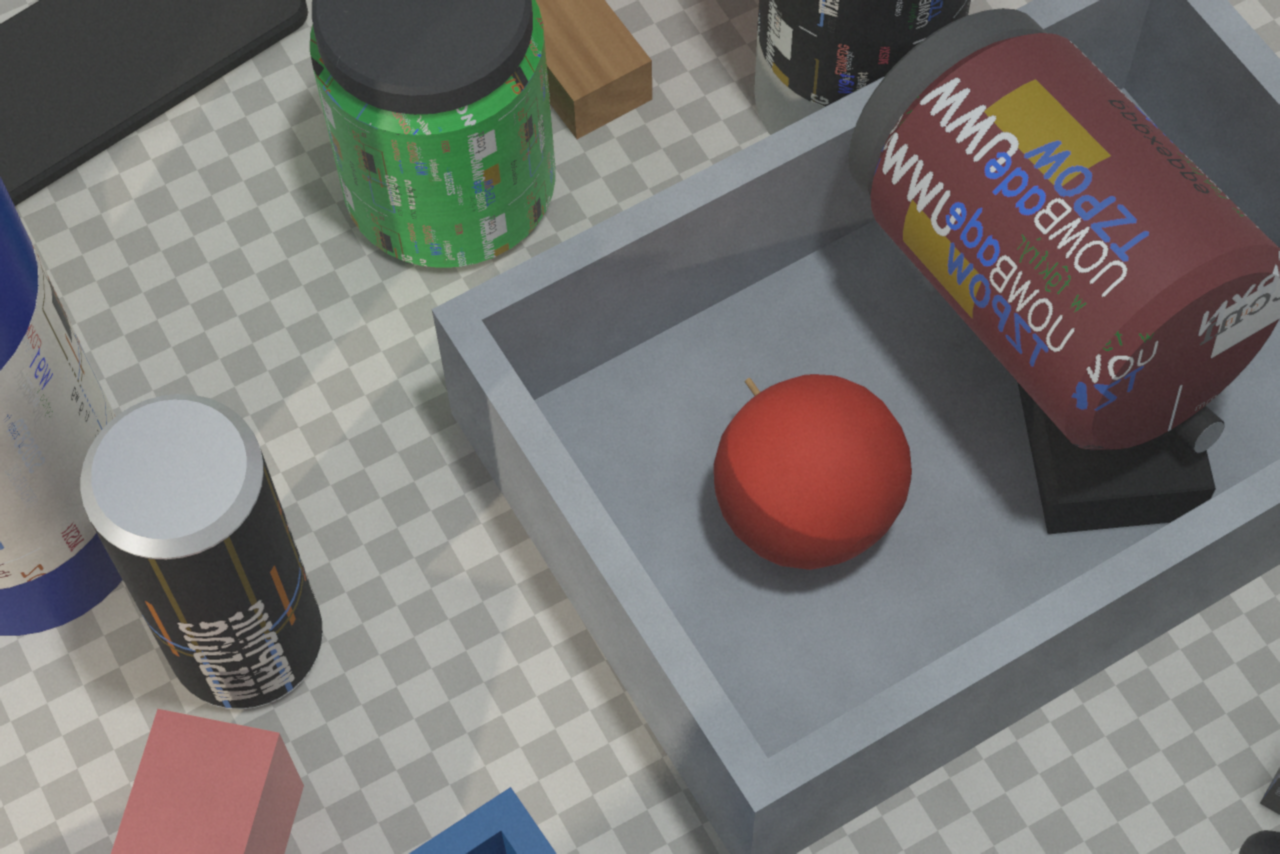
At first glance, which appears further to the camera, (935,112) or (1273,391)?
(1273,391)

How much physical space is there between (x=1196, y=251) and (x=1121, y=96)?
0.246 feet

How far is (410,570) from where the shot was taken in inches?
30.98

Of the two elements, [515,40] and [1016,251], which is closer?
[1016,251]

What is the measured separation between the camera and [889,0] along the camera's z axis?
0.764 metres

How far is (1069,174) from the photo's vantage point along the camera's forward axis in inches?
27.64

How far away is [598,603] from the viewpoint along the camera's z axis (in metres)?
0.734

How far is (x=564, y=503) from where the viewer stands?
2.345ft

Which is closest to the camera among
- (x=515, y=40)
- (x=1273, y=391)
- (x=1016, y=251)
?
(x=1016, y=251)

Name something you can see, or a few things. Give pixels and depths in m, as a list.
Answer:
- can (204, 548): 0.649 m

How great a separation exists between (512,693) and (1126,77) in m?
0.334

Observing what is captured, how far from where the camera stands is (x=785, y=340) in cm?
82.3

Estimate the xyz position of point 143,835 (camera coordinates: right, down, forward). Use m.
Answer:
(-0.151, 0.124, 0.691)

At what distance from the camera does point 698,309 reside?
826mm

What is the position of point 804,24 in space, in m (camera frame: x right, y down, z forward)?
(0.057, -0.140, 0.789)

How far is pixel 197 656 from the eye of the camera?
0.718 m

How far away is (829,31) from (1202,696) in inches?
10.21

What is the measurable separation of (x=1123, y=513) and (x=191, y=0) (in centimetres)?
41.0
